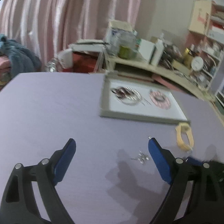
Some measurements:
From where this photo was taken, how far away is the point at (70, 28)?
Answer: About 68 centimeters.
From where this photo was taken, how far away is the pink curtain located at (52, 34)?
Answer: About 67 centimeters.
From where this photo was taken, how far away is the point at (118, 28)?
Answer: About 63 centimeters.
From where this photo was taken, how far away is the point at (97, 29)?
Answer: About 76 centimeters.
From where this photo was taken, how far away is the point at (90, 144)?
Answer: About 21 centimeters.
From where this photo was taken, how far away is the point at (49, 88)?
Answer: About 31 centimeters.
